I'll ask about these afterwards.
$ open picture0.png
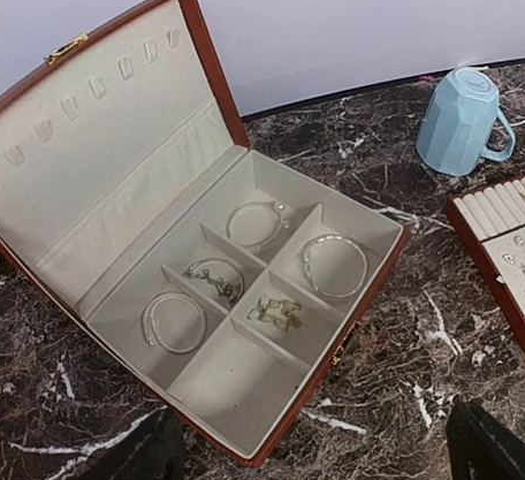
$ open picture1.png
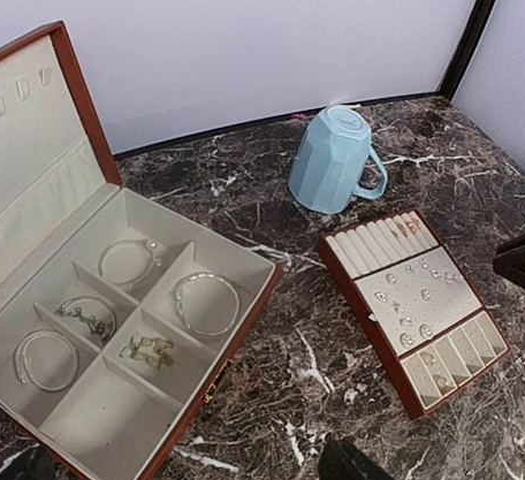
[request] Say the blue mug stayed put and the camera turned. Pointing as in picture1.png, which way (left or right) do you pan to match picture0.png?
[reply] left
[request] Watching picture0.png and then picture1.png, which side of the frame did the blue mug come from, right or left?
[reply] right
